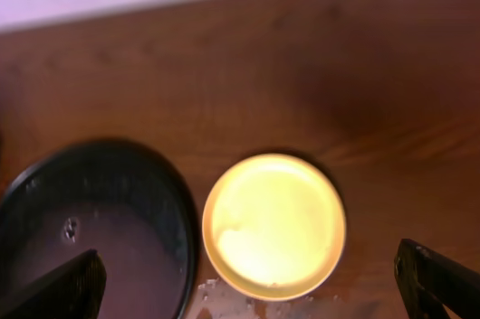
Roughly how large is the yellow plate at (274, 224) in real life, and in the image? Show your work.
Real span ≈ 19.3 cm
Opposite edges: (273, 154), (273, 300)
Apparent span = 300 - 154 = 146 px
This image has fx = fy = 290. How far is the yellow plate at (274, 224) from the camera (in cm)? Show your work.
Depth = focal length · real span / apparent span = 290 · 19.3 / 146 = 38.3 cm
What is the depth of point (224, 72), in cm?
50.3
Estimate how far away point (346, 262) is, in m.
0.386
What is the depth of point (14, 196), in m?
0.488
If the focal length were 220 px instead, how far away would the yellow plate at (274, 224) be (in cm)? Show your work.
Depth = focal length · real span / apparent span = 220 · 19.3 / 146 = 29.1 cm
